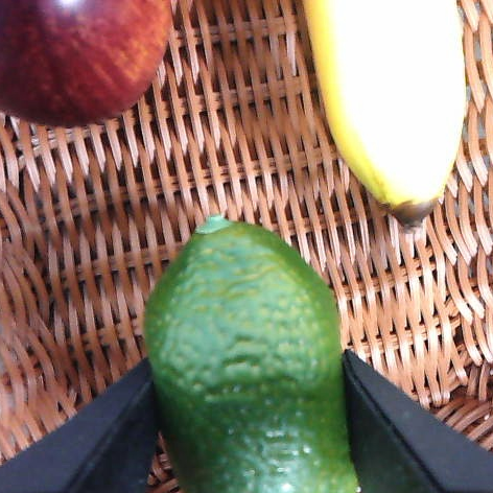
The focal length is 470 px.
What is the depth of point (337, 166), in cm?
16.1
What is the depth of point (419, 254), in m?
0.164
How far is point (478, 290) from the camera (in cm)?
15.7
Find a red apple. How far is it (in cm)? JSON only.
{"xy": [42, 51], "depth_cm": 10.1}
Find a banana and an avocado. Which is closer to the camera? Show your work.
Banana: at (386, 94), depth: about 12.2 cm
Avocado: at (249, 365), depth: about 8.8 cm
Depths: 8.8 < 12.2
Closer: avocado
